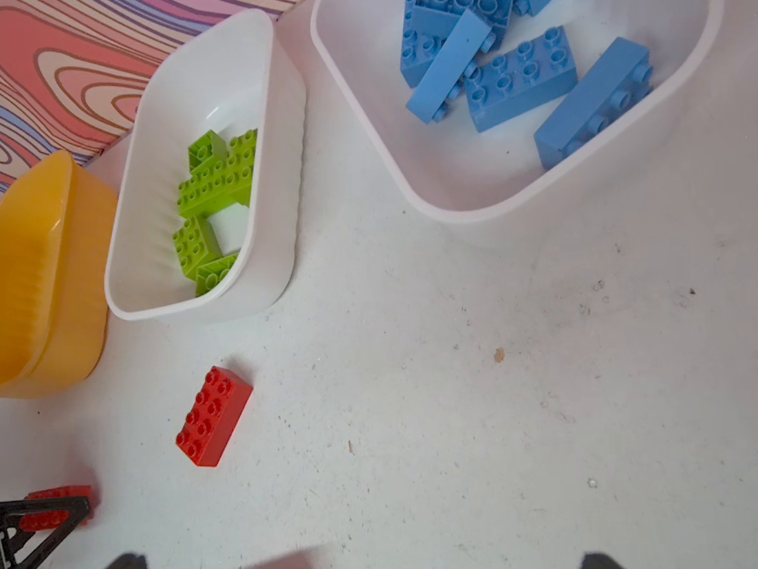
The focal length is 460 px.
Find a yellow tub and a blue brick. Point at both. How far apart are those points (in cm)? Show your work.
Yellow tub: at (59, 339), depth ~ 42.7 cm
Blue brick: at (523, 78), depth ~ 28.3 cm
Offset in the image plane ~ 40.6 cm
Depth offset = 42.7 - 28.3 = 14.4 cm
Distance = sqrt(offset in the image plane**2 + depth offset**2) = sqrt(40.6**2 + 14.4**2) = 43.1 cm
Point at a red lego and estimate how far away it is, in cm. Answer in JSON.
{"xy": [225, 393], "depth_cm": 34.5}
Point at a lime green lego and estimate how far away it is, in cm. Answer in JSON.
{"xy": [192, 239], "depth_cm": 40.9}
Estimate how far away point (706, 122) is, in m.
0.246
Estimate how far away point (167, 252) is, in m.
0.431
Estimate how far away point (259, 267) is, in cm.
32.4
